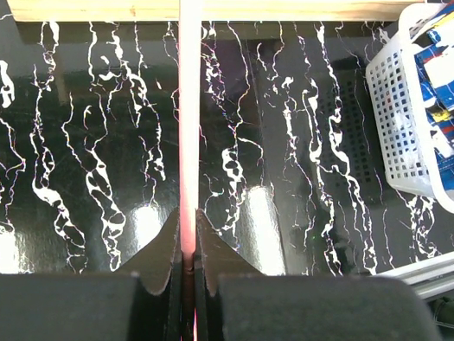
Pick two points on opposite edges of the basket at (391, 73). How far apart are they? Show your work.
Real size: about 22.6 cm
Edges: (400, 15), (427, 195)
Size in the image = sqrt((427 - 400)^2 + (195 - 15)^2) = 182 px
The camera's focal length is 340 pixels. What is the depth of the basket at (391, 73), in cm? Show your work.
Distance from the camera = focal length * real size / size in the image = 340 * 22.6 / 182 = 42.2 cm
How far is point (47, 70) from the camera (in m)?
0.375
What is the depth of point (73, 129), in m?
0.376
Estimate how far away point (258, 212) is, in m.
0.431
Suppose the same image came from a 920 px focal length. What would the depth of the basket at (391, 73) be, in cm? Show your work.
Distance from the camera = focal length * real size / size in the image = 920 * 22.6 / 182 = 114.2 cm
